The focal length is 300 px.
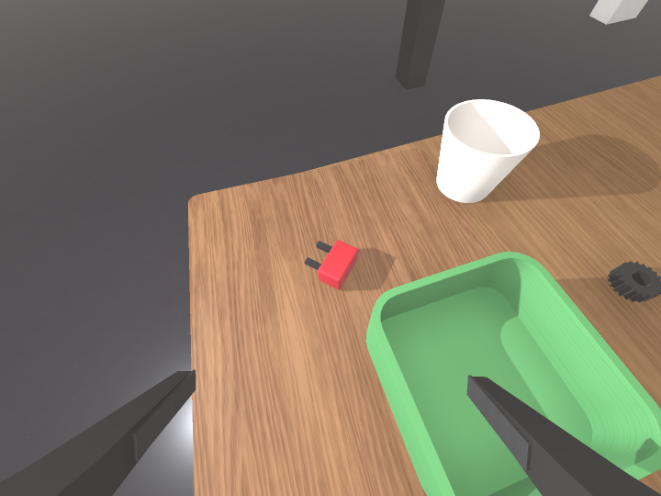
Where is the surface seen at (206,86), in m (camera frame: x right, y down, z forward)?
(-0.774, -1.002, 1.848)

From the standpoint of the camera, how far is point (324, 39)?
83.89 inches

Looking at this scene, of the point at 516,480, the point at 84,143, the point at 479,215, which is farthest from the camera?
the point at 84,143

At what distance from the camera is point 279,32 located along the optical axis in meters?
2.202

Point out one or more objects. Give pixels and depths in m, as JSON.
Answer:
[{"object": "gear", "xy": [632, 288], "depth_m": 0.264}, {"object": "cup", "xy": [485, 134], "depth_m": 0.331}, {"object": "bin", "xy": [517, 351], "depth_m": 0.249}, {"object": "charger", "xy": [335, 263], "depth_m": 0.276}]

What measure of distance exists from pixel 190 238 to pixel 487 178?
314 mm

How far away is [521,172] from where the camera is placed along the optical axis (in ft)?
1.184

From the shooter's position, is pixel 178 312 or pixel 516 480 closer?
pixel 516 480

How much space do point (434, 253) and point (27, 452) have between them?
4.197 ft

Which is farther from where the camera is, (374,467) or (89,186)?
(89,186)

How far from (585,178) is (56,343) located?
4.862ft

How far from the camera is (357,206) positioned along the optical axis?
0.340 metres

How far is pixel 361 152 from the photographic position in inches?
58.78

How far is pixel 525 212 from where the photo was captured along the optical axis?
329 millimetres

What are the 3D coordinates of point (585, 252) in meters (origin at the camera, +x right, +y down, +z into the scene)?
(0.258, 0.004, 0.301)

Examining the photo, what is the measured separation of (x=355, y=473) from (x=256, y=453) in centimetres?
7.3

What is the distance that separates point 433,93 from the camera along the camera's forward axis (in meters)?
1.745

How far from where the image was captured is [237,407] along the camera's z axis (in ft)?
0.773
